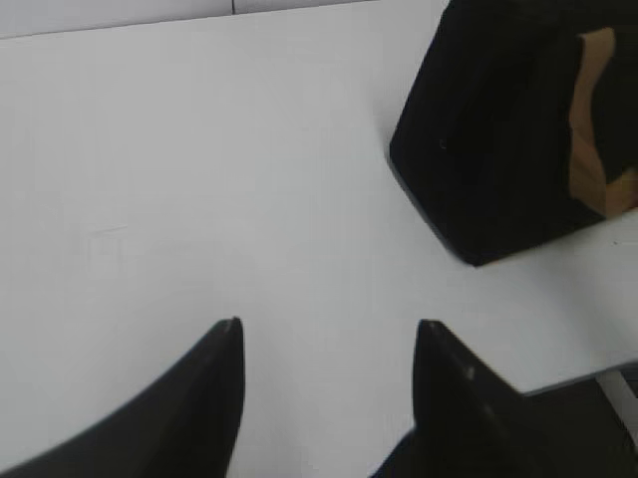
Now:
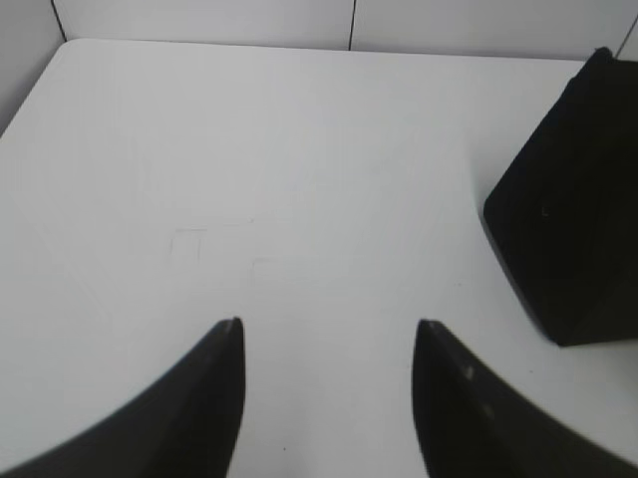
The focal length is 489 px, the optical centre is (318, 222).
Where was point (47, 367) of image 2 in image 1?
out of view
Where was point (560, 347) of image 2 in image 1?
[476, 267]
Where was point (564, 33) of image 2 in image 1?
out of view
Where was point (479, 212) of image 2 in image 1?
[386, 155]
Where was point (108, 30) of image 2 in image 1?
out of view
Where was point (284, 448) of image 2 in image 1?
hidden
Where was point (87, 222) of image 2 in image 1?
out of view
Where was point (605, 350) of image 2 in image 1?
[516, 262]
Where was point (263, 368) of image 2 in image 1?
hidden
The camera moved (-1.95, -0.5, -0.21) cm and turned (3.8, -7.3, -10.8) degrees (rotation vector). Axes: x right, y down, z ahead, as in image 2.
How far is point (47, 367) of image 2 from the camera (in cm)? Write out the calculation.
Same point in image 1: out of view, so can't triangulate
Depth by eye: about 34.8 cm
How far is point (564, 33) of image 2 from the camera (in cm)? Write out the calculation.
Same point in image 1: out of view, so can't triangulate
Depth by eye: about 66.3 cm
